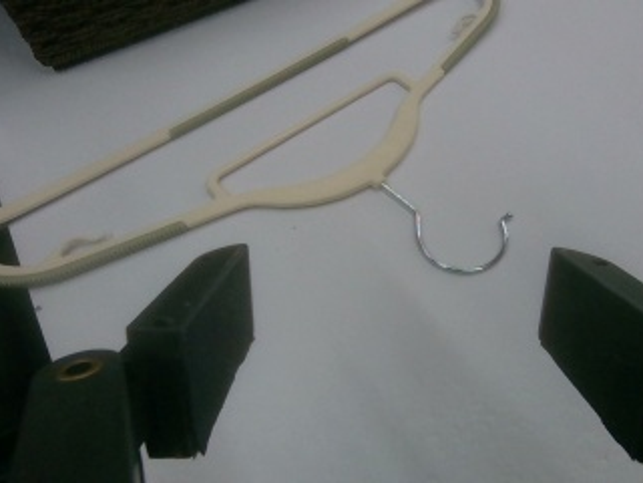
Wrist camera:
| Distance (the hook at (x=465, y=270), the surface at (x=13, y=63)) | 15.0 inches |
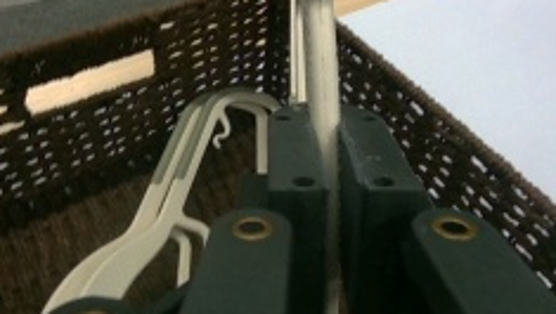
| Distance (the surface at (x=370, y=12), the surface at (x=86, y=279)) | 15.2 inches |
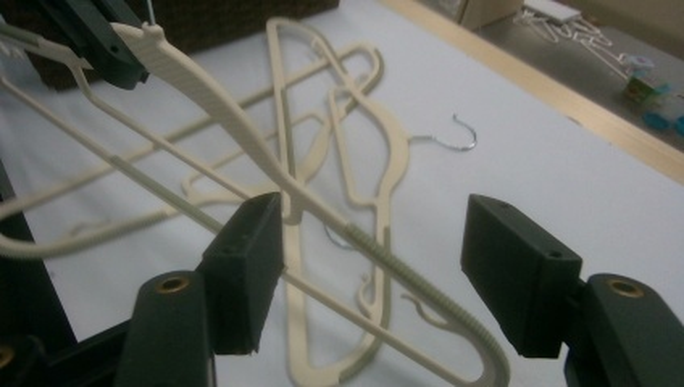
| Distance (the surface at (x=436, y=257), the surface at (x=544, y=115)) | 9.8 inches |
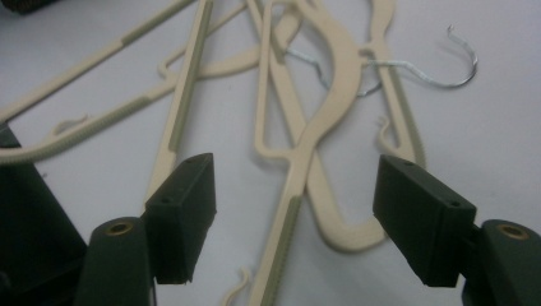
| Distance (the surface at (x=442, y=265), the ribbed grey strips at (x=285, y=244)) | 3.4 inches |
